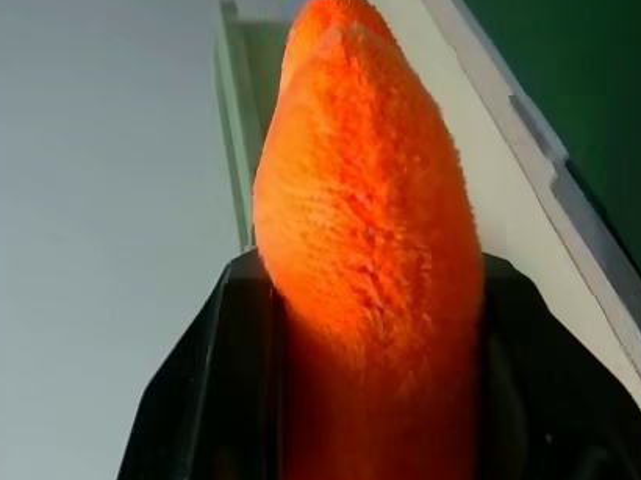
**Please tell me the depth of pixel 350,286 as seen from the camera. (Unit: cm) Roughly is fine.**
Approximately 7 cm.

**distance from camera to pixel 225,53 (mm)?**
Pixel 225,53 sits about 646 mm away.

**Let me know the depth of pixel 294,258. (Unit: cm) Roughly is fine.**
7 cm from the camera.

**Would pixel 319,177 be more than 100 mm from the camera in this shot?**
No.

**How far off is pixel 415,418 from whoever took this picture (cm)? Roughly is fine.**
7 cm, roughly.

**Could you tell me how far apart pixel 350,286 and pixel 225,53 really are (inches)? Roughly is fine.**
Estimated: 25 in.

